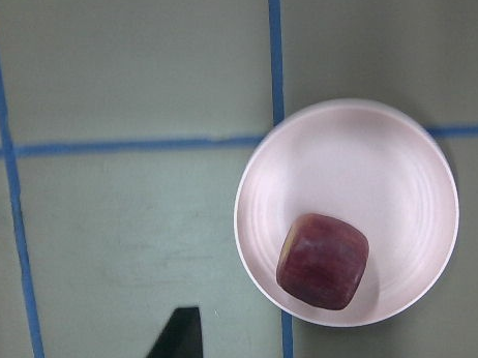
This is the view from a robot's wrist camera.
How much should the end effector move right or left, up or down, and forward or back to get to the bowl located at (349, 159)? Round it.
Right by 1 in; up by 0 in; forward by 11 in.

